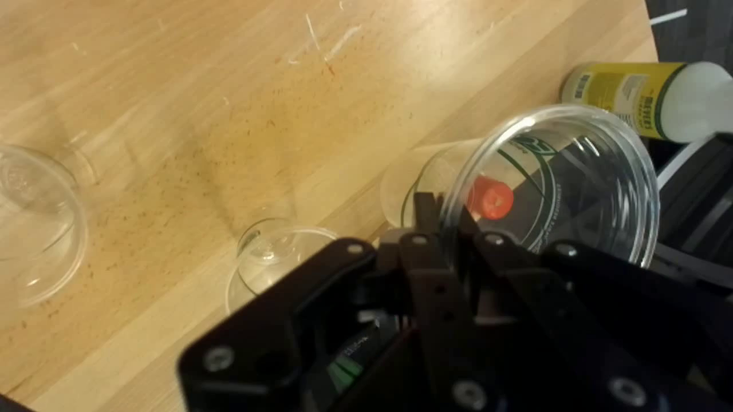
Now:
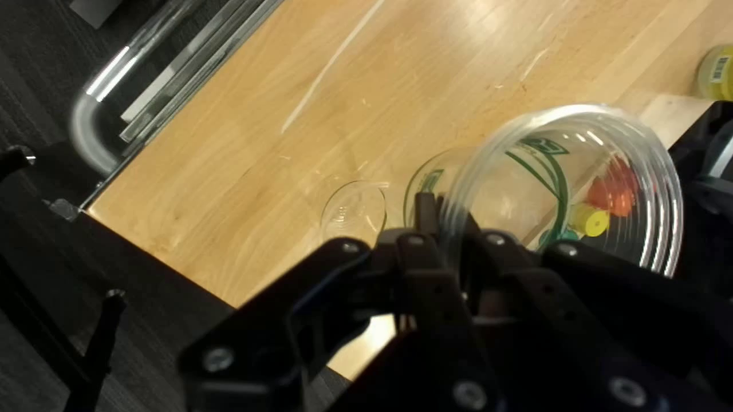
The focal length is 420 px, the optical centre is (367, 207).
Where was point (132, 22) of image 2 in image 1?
out of view
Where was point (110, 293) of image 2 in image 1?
out of view
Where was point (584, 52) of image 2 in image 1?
[415, 39]
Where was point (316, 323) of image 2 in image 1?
on the gripper
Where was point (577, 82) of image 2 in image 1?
[406, 74]
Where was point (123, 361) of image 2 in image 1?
out of view
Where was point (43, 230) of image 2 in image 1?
out of view
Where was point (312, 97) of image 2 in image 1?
out of view
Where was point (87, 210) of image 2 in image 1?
out of view
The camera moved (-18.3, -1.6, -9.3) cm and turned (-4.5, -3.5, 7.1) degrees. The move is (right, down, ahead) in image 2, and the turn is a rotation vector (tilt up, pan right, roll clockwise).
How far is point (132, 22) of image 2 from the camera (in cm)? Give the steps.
Same point in image 1: out of view, so can't triangulate
Estimated depth ~ 102.5 cm
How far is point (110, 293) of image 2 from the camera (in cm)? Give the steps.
Same point in image 1: out of view, so can't triangulate
Estimated depth ~ 121.1 cm
